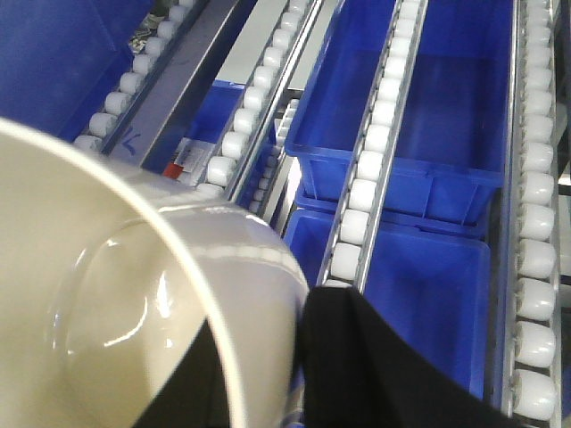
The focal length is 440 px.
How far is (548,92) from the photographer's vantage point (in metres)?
0.46

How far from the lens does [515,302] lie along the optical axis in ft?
1.15

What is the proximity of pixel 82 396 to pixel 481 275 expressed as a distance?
2.236 feet

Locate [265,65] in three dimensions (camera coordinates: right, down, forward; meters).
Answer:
(-0.024, -0.162, 0.535)

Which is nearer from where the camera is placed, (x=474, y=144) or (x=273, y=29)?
(x=273, y=29)

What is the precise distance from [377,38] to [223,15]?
55.3cm

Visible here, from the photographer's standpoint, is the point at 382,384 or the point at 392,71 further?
the point at 392,71

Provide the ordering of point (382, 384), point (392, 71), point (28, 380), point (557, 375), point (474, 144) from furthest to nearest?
1. point (474, 144)
2. point (392, 71)
3. point (557, 375)
4. point (28, 380)
5. point (382, 384)

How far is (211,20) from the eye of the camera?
1.866 ft

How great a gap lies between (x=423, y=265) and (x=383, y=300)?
10.5 centimetres

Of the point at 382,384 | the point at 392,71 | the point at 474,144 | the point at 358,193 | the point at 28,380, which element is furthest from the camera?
the point at 474,144

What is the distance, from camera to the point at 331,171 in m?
0.76

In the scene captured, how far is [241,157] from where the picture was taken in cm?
46.8

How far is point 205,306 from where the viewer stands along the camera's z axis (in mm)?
72

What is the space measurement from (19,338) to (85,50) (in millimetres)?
429

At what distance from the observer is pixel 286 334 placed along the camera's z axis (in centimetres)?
9.8

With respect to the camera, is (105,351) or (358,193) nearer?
(105,351)

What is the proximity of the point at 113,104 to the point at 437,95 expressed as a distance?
27.81 inches

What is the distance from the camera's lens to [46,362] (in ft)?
0.49

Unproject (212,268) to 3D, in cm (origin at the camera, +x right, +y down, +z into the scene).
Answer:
(-1.3, 1.2, 7.7)

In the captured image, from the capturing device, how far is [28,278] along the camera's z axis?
14.3cm

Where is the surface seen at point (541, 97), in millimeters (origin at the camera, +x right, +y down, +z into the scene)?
(262, -104, 456)

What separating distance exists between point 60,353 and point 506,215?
380 millimetres
